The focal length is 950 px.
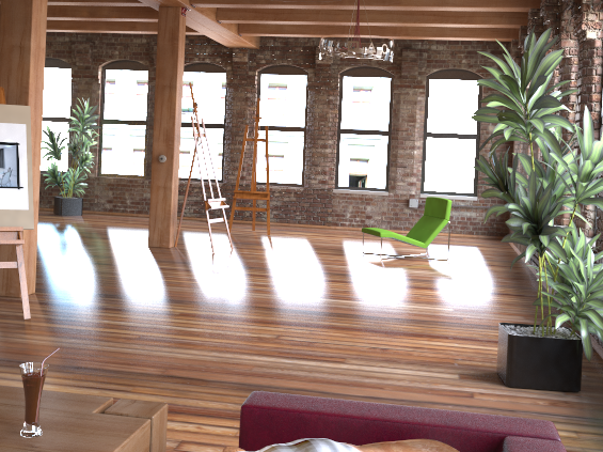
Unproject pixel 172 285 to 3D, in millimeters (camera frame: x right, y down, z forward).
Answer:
(-1213, 560, 8861)

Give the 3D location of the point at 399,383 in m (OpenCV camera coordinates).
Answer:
(0.56, 0.90, 5.60)

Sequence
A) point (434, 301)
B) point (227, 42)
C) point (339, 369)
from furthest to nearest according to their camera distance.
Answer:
point (227, 42), point (434, 301), point (339, 369)

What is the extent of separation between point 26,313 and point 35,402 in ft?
15.1

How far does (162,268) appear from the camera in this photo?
10038mm

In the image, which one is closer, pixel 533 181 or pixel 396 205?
pixel 533 181

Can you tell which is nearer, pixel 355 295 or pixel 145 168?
pixel 355 295

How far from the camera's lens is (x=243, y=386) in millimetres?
5296

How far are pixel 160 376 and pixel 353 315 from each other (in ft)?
8.88

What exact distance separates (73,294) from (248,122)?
9.05 m

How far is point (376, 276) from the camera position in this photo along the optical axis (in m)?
10.4

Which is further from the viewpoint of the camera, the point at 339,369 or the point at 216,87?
the point at 216,87

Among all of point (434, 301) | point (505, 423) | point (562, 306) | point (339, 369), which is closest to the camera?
point (505, 423)

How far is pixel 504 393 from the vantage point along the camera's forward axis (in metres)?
5.51

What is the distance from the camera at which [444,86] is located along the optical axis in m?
16.3

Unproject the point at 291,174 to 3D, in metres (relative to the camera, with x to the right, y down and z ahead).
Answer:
(-0.17, -0.91, 16.82)

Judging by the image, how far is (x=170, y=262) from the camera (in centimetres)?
1062

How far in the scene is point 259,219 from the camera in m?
16.8

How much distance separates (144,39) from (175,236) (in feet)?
19.2

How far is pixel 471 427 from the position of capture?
8.54ft

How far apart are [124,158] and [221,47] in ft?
9.01

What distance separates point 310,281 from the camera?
969cm

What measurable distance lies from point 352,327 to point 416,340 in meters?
0.56
